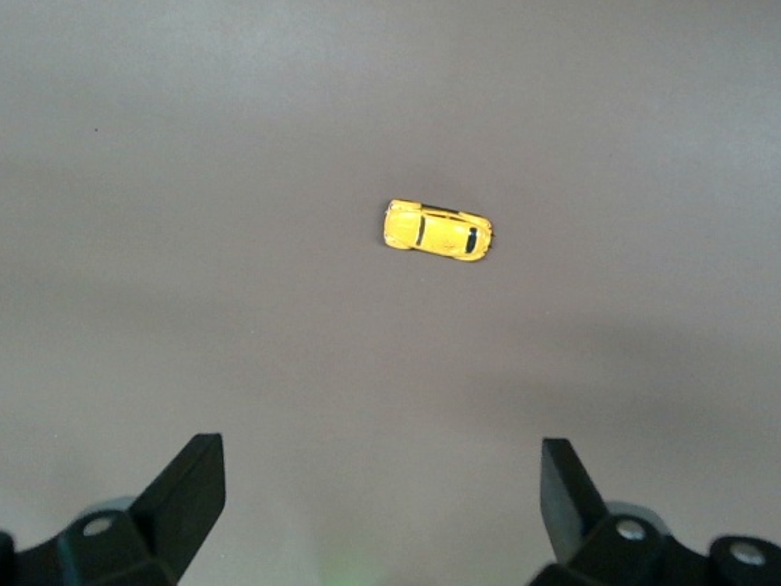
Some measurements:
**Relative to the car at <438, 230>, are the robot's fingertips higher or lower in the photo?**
Lower

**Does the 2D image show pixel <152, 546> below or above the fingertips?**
Below

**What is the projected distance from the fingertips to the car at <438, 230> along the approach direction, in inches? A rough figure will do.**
14 in

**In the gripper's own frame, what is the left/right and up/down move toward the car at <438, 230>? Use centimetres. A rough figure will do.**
Right 3 cm, up 4 cm

